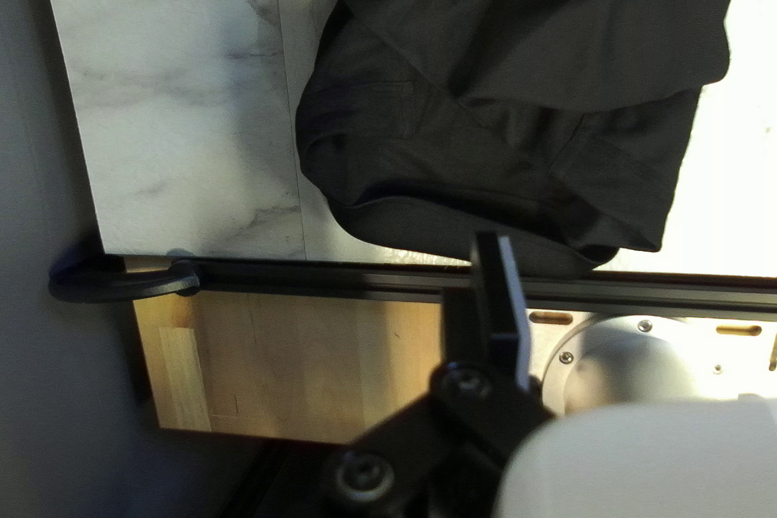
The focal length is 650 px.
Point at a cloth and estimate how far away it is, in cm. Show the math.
Pixel: (524, 50)
Edges: (301, 100), (697, 100)
Apparent size = 697 - 301 = 396 px
Actual size ≈ 21.4 cm
Distance from the camera = focal length · actual size / apparent size = 650 · 21.4 / 396 = 35.1 cm
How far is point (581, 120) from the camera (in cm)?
35.2
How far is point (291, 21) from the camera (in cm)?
39.3
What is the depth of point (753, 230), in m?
0.387
